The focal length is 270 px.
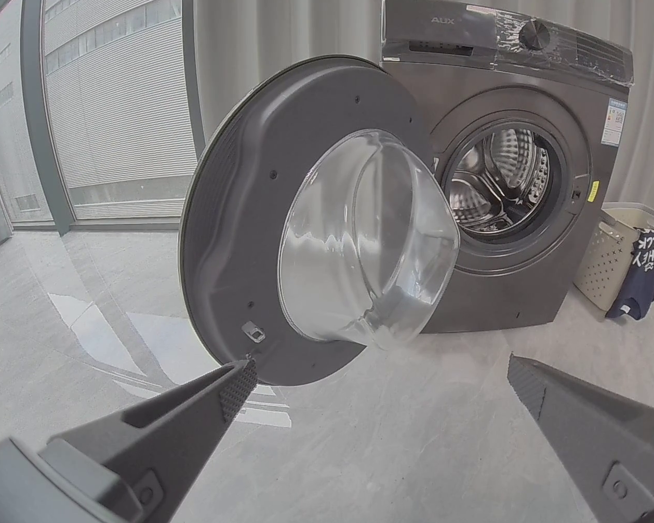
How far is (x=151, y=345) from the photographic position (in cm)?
83.7

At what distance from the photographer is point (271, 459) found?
54.5 cm

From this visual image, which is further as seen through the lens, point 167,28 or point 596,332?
point 167,28

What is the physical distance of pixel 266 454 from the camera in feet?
1.817

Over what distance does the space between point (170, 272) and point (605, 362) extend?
1692mm

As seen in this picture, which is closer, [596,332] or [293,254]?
[293,254]

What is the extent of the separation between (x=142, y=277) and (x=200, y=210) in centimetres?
121.1

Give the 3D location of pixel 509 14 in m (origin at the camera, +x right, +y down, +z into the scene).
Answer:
(0.318, -0.453, 0.296)

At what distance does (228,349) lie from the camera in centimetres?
26.3

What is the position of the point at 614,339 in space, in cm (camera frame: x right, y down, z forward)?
(94.2, 30.9, 58.7)

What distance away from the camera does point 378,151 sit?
0.941ft

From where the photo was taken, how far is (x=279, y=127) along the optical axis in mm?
211

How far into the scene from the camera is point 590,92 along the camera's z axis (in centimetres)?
32.6

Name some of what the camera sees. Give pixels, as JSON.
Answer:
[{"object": "window", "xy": [97, 68]}]

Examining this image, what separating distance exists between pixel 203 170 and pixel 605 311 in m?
1.234

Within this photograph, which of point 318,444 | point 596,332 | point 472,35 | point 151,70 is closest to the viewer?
point 472,35

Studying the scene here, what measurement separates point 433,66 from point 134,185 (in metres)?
1.745

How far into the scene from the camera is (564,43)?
0.289m
